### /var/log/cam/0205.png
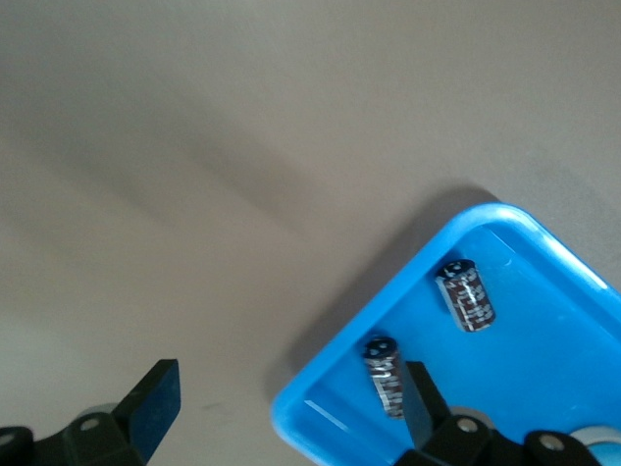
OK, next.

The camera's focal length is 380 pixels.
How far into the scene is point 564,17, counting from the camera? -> 236 mm.
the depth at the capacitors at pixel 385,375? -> 295 mm.
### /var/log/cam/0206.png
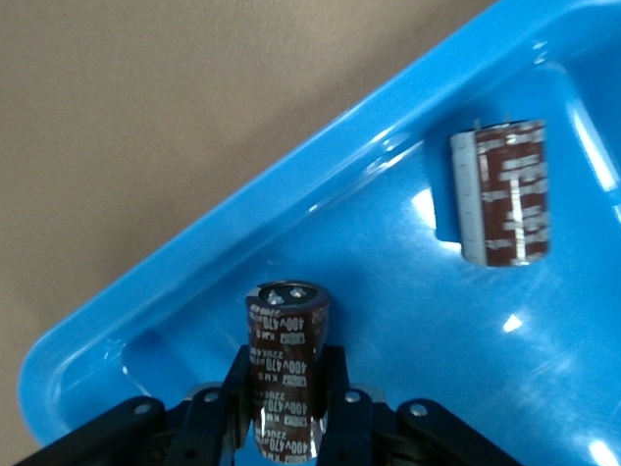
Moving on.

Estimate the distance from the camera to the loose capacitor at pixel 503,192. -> 119 mm.
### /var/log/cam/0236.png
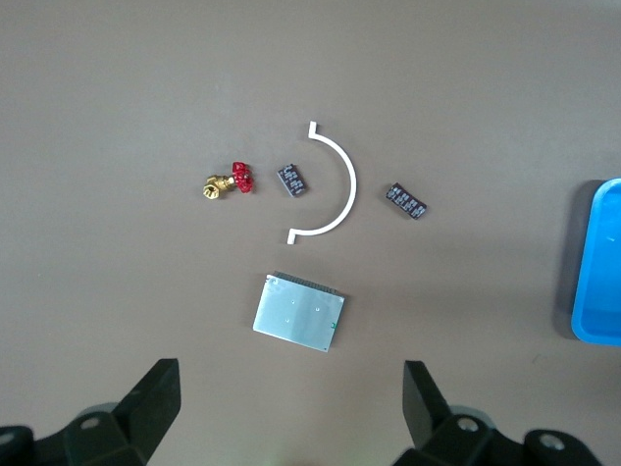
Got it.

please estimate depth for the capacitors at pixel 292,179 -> 606 mm.
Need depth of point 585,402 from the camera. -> 640 mm.
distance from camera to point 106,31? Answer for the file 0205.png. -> 268 mm.
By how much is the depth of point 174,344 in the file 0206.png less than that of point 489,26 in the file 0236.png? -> 418 mm.
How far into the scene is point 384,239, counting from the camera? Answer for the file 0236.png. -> 630 mm.
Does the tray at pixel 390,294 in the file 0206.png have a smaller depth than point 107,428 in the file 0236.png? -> Nope.
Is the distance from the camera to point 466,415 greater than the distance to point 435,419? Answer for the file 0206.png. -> Yep.
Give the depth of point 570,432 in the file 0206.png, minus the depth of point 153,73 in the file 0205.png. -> -101 mm.
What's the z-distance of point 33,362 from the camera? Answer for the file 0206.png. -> 133 mm.
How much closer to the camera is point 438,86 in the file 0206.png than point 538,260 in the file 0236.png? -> 509 mm.
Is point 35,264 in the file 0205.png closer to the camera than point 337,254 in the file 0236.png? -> Yep.
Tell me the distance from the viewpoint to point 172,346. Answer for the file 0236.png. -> 679 mm.
